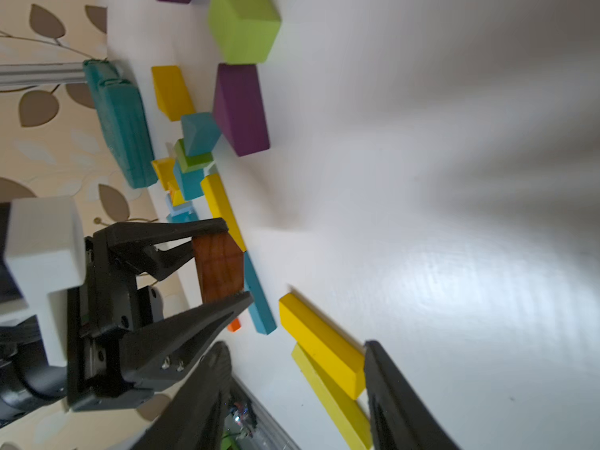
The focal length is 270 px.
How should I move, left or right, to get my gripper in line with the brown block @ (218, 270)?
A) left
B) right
A) left
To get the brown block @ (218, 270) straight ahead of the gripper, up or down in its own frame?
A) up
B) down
B) down
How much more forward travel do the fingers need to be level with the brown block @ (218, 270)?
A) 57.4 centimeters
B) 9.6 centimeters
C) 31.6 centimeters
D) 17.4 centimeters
B) 9.6 centimeters
